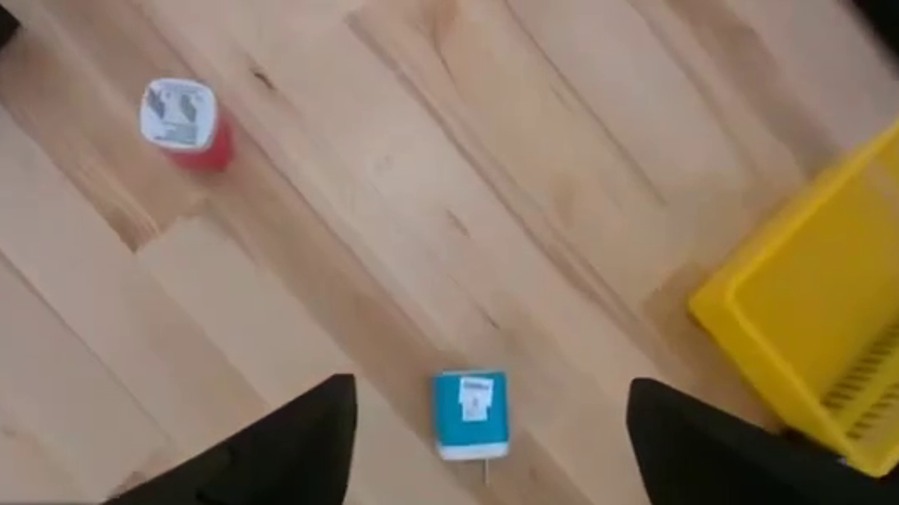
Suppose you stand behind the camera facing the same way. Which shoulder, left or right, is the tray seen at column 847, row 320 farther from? left
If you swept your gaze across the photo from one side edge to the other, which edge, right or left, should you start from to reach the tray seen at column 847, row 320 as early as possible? right
